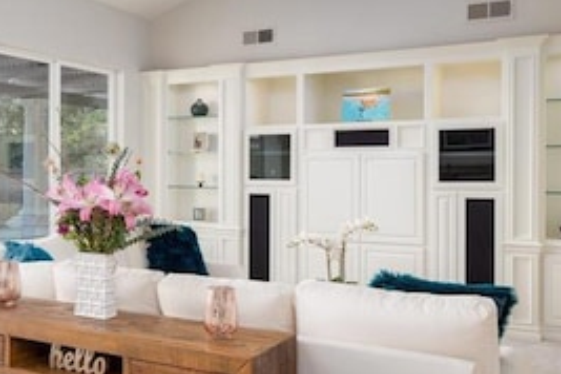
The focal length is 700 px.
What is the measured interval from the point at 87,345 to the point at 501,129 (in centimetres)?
426

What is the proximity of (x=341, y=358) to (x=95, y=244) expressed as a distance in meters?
0.96

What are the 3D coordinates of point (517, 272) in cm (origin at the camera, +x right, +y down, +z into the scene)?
(181, 68, 561)

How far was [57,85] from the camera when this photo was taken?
6.05 metres

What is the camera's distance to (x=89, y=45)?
6380 mm

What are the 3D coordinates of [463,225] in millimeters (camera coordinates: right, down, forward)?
(1433, 331, 5782)

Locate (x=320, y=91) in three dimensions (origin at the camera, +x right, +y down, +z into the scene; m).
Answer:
(0.34, -0.87, 6.73)

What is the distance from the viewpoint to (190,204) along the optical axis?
696 centimetres

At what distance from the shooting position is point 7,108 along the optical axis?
5536 mm

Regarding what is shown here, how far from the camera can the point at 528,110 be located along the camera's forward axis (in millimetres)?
5635

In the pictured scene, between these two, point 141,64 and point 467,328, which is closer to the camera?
point 467,328

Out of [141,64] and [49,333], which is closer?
[49,333]

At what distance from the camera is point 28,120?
5.79 meters

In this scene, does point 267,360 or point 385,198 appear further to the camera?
point 385,198

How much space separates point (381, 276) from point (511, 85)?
3.39 meters

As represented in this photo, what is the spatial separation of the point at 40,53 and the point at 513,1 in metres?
3.85

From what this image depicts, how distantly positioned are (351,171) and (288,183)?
602 millimetres

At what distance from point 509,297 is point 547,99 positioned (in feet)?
11.6

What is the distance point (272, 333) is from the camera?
2.32m

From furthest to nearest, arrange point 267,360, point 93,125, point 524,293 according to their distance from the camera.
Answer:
1. point 93,125
2. point 524,293
3. point 267,360

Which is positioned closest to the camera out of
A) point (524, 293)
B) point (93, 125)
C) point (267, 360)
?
point (267, 360)

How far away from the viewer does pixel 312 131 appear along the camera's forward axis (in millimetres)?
6345

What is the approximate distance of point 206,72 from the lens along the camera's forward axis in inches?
267
